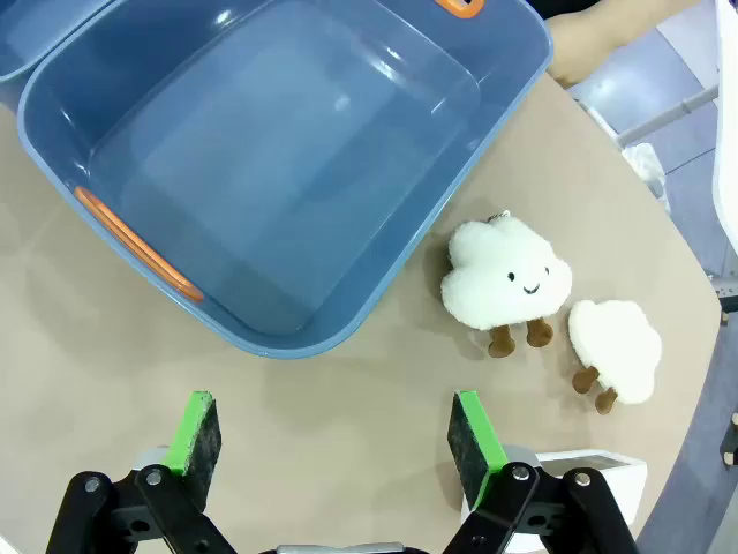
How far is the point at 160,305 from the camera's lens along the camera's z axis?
0.750 feet

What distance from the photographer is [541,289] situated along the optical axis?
0.258 metres

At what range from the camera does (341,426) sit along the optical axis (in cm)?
24.7

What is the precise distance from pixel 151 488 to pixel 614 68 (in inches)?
82.38

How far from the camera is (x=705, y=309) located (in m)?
0.367

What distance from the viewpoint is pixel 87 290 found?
0.216 metres

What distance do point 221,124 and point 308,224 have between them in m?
0.091

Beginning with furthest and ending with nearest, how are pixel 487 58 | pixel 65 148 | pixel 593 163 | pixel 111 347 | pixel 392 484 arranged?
pixel 593 163
pixel 487 58
pixel 392 484
pixel 111 347
pixel 65 148

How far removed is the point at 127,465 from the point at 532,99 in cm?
42.2

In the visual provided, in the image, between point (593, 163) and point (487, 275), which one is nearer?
point (487, 275)

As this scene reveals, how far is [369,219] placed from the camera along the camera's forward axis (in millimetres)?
266

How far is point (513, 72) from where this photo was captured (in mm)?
250

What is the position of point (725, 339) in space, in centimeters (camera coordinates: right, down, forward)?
(164.7, 25.3, 141.4)

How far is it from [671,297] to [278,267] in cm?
37.7

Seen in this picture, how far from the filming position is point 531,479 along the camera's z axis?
9.0 centimetres

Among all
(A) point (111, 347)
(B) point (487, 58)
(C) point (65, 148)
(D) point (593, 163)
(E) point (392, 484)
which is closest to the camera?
(C) point (65, 148)

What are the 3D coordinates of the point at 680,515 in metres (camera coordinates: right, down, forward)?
(1.321, 0.976, 1.216)

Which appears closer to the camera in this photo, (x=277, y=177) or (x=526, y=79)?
(x=526, y=79)

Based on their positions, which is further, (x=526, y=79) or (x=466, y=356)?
(x=466, y=356)

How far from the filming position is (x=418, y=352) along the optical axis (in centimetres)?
26.7

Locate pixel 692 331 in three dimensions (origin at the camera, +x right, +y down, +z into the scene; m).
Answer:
(0.348, 0.050, 0.354)

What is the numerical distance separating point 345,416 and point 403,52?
26.9cm

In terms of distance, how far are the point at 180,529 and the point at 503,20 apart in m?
0.324
